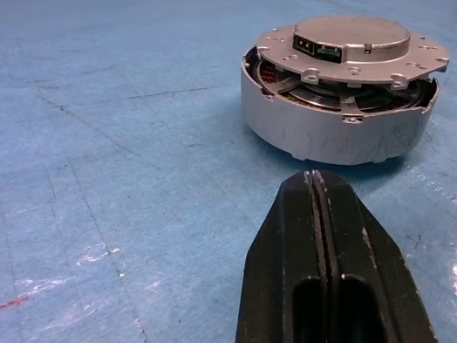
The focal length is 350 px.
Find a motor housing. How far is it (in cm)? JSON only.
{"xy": [323, 129], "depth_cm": 13.8}
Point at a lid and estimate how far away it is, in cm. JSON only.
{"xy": [352, 45], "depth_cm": 14.0}
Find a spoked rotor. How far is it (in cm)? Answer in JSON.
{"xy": [344, 99], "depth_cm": 13.8}
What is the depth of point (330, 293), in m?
0.06
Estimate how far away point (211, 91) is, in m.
0.20
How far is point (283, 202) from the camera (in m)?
0.08
